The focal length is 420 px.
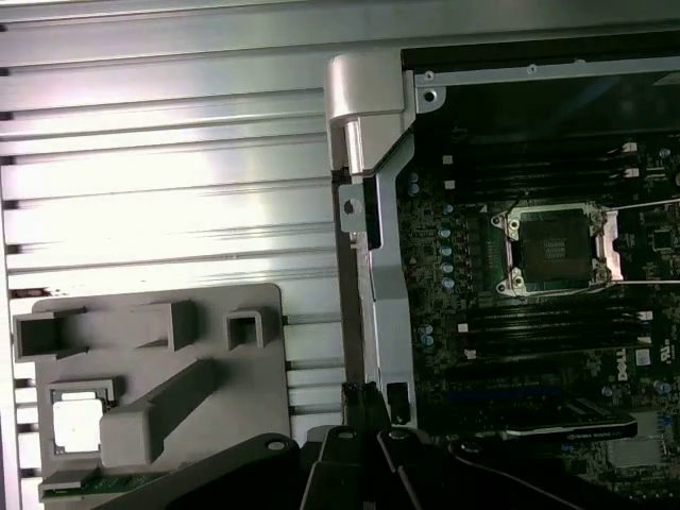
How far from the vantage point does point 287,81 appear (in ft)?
1.208

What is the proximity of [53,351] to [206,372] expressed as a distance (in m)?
0.124

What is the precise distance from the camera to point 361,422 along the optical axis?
0.132 m

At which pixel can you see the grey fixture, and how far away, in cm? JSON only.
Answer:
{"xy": [160, 362], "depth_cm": 36.3}

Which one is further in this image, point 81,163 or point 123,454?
point 81,163

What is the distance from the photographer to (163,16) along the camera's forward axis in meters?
0.371

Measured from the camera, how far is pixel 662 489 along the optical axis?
1.134 feet

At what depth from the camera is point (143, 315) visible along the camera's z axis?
1.192ft

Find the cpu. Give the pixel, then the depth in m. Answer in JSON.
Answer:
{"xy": [78, 422], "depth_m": 0.348}

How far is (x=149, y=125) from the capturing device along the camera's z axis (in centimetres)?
37.1

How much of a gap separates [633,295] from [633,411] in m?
0.097

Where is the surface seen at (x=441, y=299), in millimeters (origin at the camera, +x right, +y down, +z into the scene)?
(86, 30, 348)

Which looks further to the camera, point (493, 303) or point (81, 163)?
point (81, 163)

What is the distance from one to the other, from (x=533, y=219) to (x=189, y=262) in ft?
0.972

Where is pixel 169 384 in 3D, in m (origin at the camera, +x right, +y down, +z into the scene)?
(-0.114, 0.082, 0.284)

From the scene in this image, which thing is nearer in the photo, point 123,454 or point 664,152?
point 123,454

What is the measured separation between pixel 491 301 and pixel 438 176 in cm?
11.2

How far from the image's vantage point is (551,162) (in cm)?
34.8

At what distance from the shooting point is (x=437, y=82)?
0.660ft
